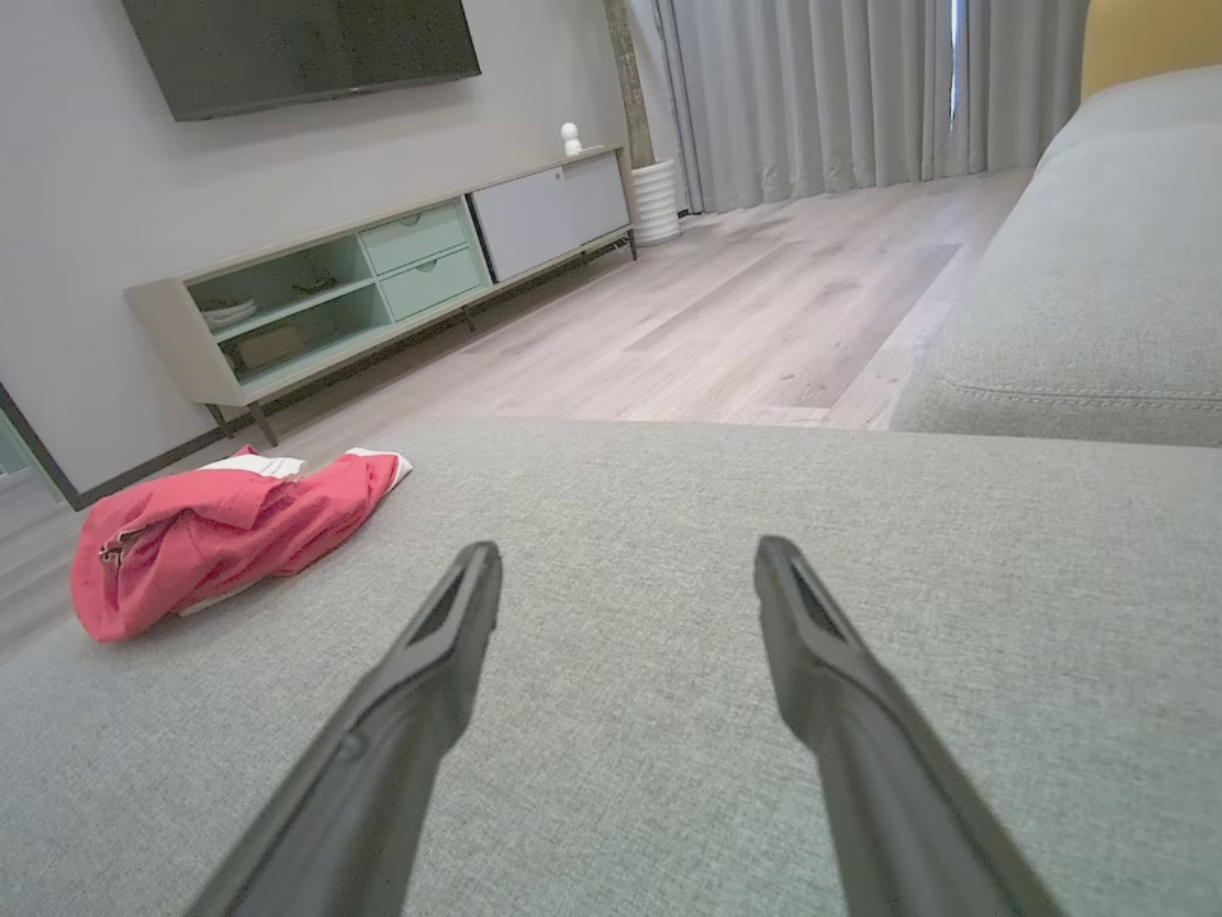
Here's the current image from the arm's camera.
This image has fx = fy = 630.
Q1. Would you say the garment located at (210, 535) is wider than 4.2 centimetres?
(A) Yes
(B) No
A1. (A)

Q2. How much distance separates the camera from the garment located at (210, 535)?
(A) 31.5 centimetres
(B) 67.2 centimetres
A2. (A)

